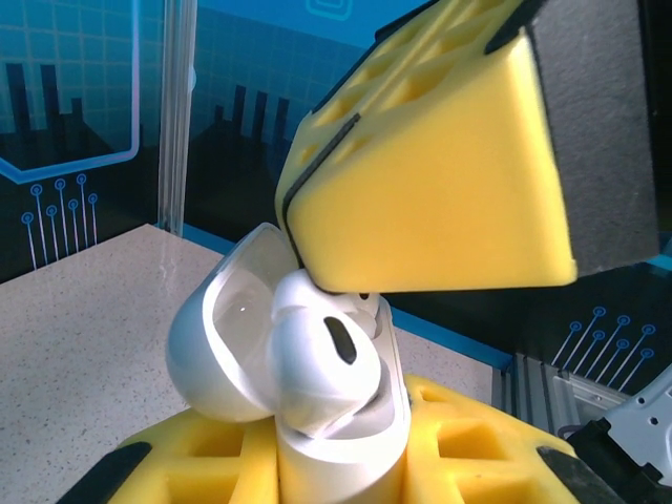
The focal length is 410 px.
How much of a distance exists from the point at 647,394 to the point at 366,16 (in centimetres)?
59.0

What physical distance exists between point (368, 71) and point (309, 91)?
64.5 cm

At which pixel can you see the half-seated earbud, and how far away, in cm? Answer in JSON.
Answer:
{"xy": [320, 362], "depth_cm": 5.8}

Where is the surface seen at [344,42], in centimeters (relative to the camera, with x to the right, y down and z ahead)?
(1.4, -32.7, 63.6)

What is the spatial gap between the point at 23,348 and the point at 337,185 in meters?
0.595

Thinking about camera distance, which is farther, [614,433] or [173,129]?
[173,129]

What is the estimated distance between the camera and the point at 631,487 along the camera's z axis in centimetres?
33.8

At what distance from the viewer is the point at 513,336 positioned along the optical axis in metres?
0.706

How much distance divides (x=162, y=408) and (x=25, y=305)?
26.9 centimetres

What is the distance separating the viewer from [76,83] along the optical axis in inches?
23.23

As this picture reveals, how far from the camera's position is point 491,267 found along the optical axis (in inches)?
2.24

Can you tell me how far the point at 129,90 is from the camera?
0.679m

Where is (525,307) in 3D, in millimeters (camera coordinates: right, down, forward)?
(317, 93, 681)

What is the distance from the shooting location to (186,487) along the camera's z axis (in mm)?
56

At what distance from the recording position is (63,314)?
0.556m

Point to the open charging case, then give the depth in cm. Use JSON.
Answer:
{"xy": [341, 462], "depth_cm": 5.5}

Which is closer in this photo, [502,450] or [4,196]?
[502,450]

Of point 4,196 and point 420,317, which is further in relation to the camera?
point 420,317

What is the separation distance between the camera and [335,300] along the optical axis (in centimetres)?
6.7
